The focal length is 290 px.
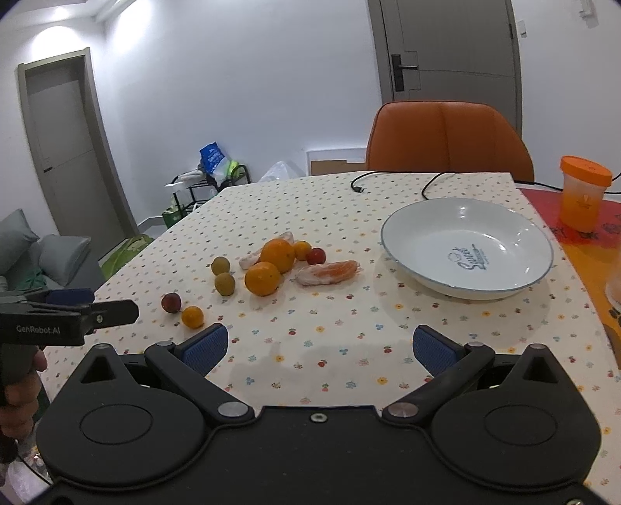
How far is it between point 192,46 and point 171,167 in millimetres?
1064

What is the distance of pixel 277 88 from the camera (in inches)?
65.09

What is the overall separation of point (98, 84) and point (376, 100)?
8.143 feet

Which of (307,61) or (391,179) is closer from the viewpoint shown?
(391,179)

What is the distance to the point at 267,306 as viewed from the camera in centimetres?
30.8

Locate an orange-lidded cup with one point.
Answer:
[582, 192]

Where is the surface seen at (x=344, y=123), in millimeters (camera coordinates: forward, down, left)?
(1693, -841, -157)

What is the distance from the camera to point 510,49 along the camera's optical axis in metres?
1.086

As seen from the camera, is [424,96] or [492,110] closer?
[492,110]

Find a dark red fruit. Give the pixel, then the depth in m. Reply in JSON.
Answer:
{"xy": [171, 302], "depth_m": 0.309}

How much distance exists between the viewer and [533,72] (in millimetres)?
989

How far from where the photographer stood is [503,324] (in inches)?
9.09

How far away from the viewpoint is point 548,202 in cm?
42.4

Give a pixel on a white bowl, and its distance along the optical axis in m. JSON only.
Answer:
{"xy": [419, 218], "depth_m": 0.374}

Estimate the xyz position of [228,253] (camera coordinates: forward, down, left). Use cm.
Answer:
(42.1, -0.5, 13.7)

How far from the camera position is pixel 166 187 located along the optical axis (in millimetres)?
1995

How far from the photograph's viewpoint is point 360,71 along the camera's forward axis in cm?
147.6

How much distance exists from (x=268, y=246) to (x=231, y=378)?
16.8 cm

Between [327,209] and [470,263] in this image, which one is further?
[327,209]

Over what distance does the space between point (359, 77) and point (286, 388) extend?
1.770 meters

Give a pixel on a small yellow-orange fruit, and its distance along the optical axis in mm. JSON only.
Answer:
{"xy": [192, 317], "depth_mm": 285}
